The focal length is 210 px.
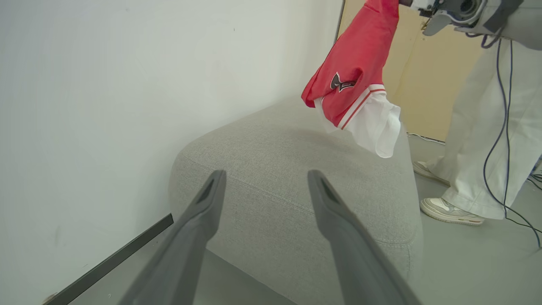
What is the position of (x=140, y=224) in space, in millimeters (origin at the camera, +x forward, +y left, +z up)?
(552, 350, -209)

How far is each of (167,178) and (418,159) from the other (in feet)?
4.426

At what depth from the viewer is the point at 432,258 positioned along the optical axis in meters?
0.657

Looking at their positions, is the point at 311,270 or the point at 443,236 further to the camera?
the point at 443,236

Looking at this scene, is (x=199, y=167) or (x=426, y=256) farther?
(x=426, y=256)

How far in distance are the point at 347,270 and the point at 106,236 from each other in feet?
1.979

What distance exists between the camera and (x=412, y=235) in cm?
31.3

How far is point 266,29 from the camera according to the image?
73.7 cm

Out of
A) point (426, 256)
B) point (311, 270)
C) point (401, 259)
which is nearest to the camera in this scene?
point (401, 259)

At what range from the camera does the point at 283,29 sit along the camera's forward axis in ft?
2.742

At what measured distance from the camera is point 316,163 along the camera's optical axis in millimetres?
411

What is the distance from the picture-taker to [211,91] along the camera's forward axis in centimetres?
62.3

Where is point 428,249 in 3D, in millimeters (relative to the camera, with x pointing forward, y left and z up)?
(686, -549, -351)

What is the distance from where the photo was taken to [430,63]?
1.400m

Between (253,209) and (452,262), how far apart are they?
2.446 ft

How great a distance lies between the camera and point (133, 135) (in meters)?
0.455

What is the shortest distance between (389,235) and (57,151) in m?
0.565

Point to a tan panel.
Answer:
(431, 84)
